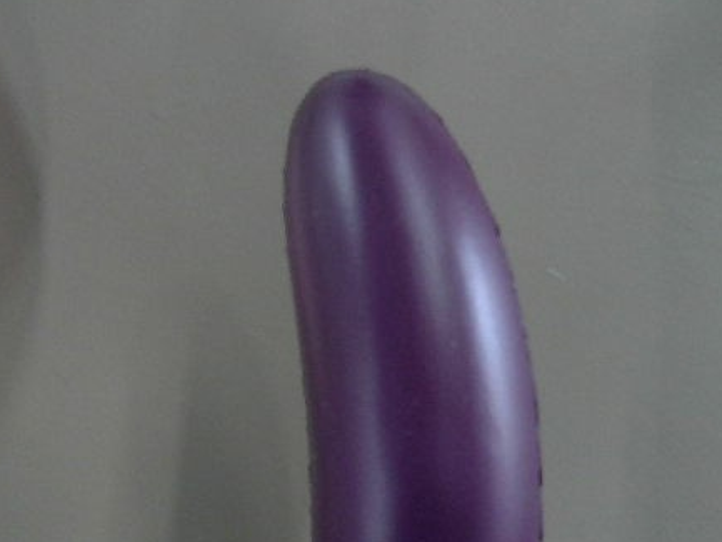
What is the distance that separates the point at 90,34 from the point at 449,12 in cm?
12.5

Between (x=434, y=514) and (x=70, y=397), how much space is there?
176 millimetres

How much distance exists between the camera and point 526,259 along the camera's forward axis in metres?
0.261

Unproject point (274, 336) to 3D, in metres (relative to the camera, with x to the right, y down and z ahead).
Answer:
(-0.029, 0.022, 0.257)

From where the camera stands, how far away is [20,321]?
0.845ft

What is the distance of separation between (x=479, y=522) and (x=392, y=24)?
7.86 inches

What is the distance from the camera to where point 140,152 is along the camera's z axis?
26.5 centimetres

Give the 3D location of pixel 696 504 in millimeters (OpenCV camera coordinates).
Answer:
(109, 76, 251)

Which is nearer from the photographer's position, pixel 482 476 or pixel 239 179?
pixel 482 476

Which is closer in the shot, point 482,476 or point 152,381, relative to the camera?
point 482,476

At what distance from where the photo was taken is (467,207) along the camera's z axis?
0.134 metres

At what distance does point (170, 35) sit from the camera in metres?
0.270

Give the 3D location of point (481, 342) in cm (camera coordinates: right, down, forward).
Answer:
(1.9, 1.1, 12.1)

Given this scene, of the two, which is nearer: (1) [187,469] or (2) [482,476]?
(2) [482,476]

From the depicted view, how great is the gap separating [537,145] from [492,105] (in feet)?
0.068

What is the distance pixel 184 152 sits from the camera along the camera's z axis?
26.5 cm

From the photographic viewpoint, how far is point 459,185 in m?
0.136

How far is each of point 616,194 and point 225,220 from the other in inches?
5.21

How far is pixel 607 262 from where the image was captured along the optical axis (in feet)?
0.855

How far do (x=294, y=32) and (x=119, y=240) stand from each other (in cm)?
9.4

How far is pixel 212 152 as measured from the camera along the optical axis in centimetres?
26.5
